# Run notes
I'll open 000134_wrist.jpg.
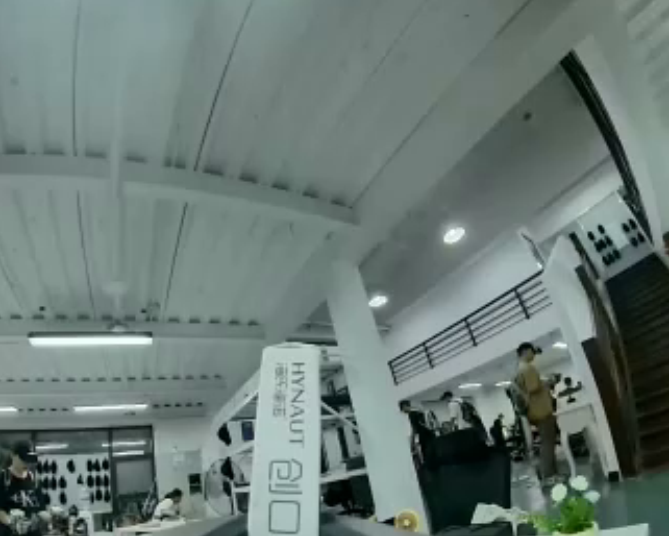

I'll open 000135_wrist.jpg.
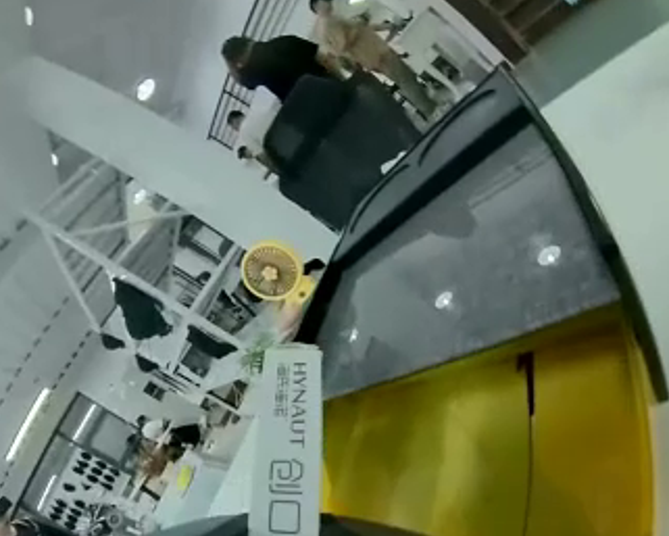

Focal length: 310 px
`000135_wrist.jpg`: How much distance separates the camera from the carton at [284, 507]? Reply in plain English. The carton at [284, 507] sits about 0.07 m away.
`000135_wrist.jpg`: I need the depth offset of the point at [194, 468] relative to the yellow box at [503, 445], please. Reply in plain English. 0.88 m, approximately.
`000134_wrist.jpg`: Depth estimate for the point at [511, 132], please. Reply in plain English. The depth is 5.74 m.
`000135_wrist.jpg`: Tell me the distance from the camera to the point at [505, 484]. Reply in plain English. About 0.11 m.
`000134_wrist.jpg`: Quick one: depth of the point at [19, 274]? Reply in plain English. I'd estimate 1.95 m.
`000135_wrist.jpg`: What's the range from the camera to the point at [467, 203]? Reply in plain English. It's about 0.18 m away.
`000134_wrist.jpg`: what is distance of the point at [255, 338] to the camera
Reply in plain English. Depth: 3.64 m.
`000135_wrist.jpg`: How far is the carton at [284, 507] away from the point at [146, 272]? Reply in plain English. Looks like 2.10 m.
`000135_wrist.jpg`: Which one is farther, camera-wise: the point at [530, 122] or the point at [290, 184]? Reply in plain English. The point at [290, 184].
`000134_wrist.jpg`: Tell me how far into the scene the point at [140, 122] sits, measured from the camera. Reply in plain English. Estimated at 1.57 m.
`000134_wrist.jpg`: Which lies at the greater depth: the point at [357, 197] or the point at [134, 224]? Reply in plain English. The point at [357, 197] is more distant.
